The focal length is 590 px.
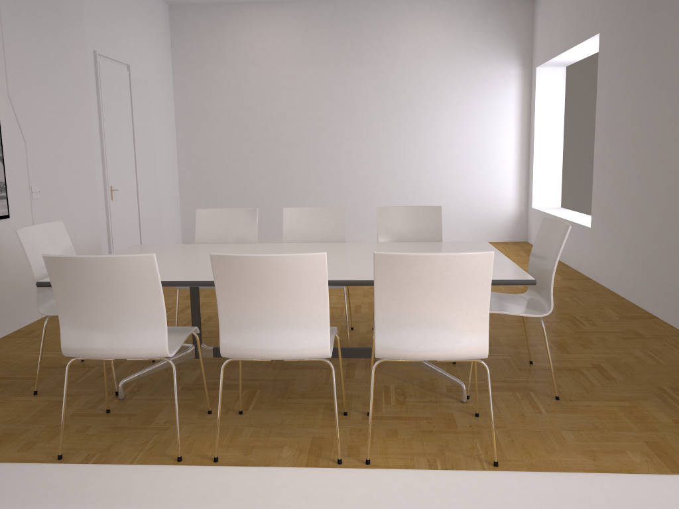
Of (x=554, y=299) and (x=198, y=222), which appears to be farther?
(x=554, y=299)

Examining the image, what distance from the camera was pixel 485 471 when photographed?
0.85 metres

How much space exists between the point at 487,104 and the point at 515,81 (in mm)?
496

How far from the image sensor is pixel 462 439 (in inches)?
107

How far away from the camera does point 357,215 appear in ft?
28.8

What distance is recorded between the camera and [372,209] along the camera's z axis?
28.7 ft

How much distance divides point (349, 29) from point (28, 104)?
488 centimetres

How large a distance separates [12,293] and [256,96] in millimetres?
4953

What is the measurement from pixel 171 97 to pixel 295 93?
71.4 inches

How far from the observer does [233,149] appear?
28.7 ft

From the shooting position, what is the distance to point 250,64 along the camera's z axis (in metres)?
8.54

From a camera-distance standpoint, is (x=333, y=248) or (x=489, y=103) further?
(x=489, y=103)

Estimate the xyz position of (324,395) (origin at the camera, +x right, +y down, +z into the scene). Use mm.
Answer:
(-82, 847, 3234)

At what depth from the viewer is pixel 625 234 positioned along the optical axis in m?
5.22

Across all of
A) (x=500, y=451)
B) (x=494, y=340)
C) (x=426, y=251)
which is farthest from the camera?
(x=494, y=340)

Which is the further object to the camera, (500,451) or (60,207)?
(60,207)

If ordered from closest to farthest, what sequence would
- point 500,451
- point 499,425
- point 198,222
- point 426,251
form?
point 500,451 < point 499,425 < point 426,251 < point 198,222

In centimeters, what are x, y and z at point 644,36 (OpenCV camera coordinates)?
(250, -168, 481)

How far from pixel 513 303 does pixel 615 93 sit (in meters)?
3.11

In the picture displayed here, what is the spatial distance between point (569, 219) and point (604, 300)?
6.05 feet

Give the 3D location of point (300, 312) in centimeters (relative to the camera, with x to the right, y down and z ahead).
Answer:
(-16, 29, 244)

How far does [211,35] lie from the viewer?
8.51 meters

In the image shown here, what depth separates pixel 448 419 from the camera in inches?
115
